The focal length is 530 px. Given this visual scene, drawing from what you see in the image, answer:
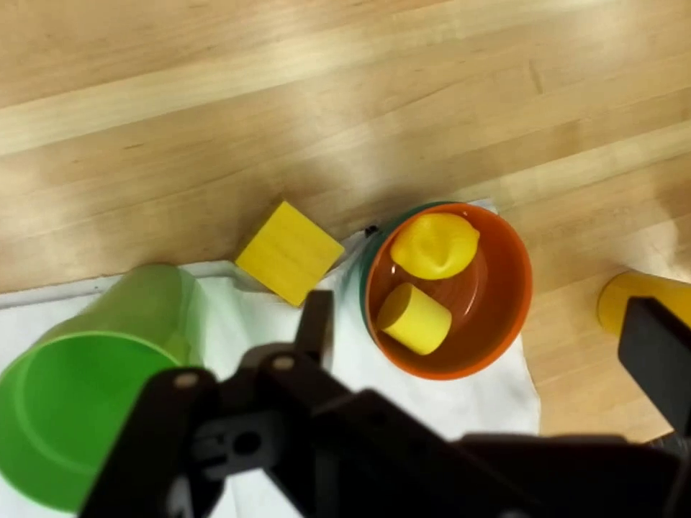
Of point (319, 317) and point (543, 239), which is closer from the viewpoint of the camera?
point (319, 317)

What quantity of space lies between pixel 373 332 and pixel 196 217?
0.15 m

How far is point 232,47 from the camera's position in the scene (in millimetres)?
364

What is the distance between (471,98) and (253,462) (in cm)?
34.7

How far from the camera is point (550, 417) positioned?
1.503 feet

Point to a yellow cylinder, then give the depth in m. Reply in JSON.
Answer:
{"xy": [419, 323], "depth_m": 0.357}

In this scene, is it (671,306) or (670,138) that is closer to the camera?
(671,306)

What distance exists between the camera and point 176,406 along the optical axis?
0.329 feet

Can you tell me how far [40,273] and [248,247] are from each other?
146 millimetres

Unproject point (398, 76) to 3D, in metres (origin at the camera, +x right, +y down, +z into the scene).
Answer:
(0.039, -0.134, 0.385)

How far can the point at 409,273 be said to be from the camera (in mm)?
356

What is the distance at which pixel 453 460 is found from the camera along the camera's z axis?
0.258 feet

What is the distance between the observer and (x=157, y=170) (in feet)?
1.22

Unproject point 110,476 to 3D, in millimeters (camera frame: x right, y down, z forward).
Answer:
(-36, 34, 85)

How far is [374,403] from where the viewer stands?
0.308ft

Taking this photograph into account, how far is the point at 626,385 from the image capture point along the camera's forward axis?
466mm

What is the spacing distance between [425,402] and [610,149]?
260mm
